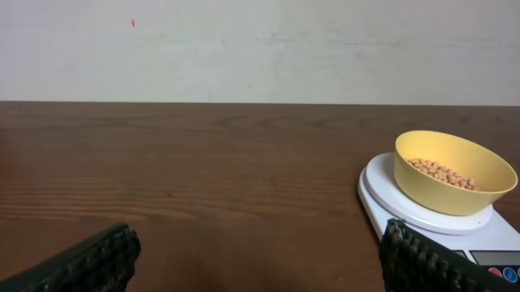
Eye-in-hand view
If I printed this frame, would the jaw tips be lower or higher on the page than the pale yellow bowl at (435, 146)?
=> lower
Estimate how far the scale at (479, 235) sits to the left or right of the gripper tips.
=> 229 millimeters to the right
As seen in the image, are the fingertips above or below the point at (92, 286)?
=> above
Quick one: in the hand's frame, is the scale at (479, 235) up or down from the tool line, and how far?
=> 133 millimeters down
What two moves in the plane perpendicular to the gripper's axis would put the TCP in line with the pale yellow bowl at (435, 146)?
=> 227 millimeters to the right, then 79 millimeters down
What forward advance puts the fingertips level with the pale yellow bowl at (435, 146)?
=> 237 millimeters
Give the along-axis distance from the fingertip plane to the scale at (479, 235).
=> 135 millimeters
